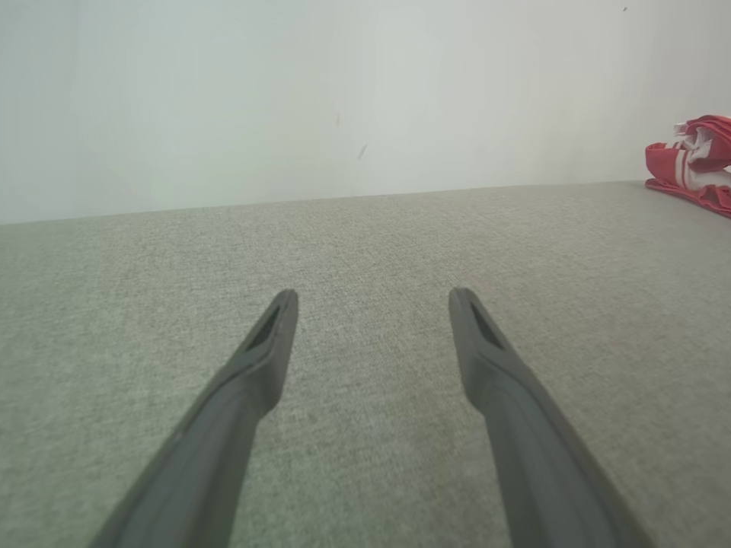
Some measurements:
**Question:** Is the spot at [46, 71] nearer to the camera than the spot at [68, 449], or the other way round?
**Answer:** the spot at [68, 449]

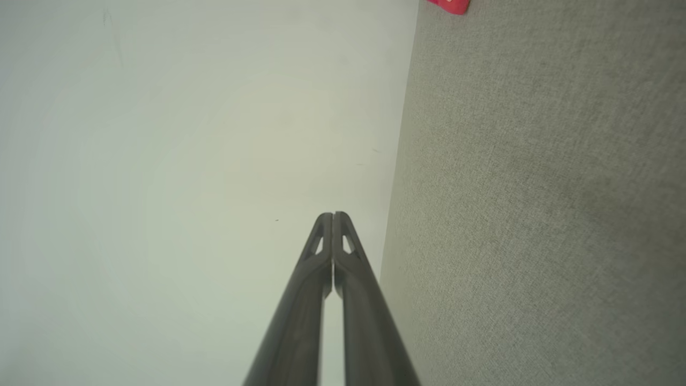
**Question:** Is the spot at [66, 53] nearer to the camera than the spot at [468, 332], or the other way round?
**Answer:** the spot at [468, 332]

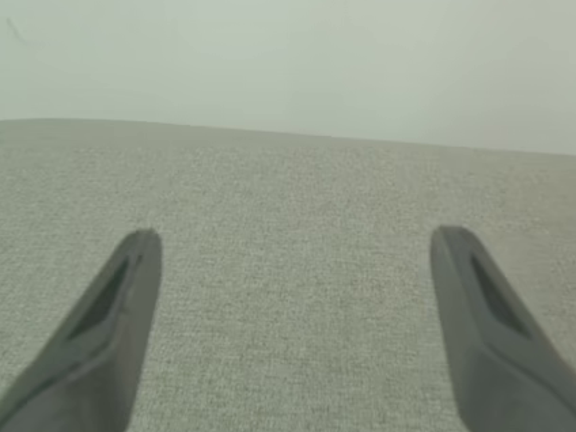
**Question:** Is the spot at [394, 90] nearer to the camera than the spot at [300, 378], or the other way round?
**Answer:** the spot at [300, 378]

